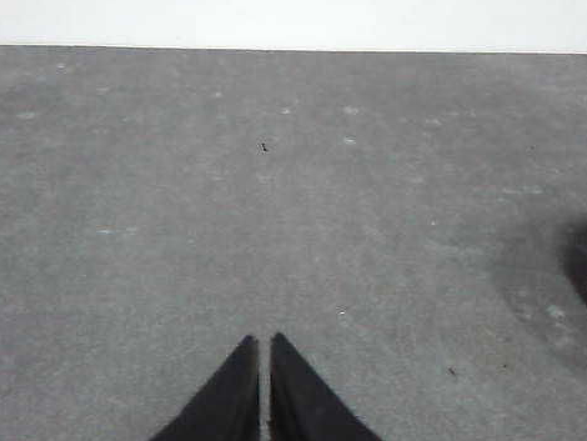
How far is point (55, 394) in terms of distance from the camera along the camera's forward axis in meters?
0.253

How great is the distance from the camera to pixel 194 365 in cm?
27.3

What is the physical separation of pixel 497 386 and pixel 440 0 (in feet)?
1.802

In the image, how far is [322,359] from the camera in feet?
0.929

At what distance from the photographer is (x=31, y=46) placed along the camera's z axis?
0.667 m

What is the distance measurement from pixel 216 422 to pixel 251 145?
0.408m

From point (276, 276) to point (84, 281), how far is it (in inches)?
4.34

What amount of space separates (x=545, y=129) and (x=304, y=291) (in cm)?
34.5

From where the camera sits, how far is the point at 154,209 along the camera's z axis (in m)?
0.387

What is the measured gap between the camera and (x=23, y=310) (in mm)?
295

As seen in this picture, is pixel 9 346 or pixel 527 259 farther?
pixel 527 259

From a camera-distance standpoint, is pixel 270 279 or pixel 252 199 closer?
pixel 270 279

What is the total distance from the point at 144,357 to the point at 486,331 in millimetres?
178

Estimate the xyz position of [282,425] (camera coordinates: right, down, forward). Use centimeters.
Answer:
(-0.2, 3.6, 9.9)

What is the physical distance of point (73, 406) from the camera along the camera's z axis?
24.9 cm

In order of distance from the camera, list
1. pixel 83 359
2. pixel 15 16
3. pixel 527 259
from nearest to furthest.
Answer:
1. pixel 83 359
2. pixel 527 259
3. pixel 15 16

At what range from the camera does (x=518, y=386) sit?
27.8 centimetres

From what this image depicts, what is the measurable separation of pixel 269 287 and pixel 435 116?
1.013 feet

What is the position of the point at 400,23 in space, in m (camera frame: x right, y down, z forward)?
(0.131, -0.243, 0.705)

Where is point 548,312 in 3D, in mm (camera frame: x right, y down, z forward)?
(142, 51, 325)

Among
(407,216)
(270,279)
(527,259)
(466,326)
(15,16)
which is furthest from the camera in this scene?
(15,16)

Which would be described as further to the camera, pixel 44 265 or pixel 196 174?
pixel 196 174

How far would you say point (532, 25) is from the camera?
2.384 feet
